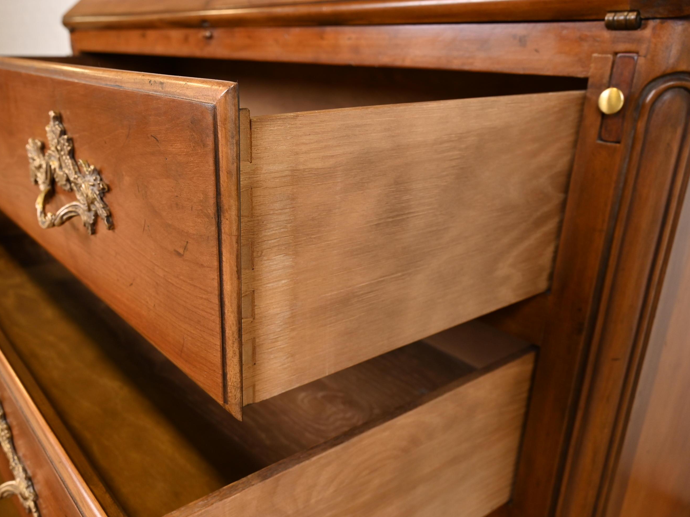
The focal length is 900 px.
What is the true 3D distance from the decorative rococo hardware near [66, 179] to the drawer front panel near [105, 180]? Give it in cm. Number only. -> 7.8
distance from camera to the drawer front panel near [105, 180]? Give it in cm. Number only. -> 65.9
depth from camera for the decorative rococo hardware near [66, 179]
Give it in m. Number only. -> 0.723
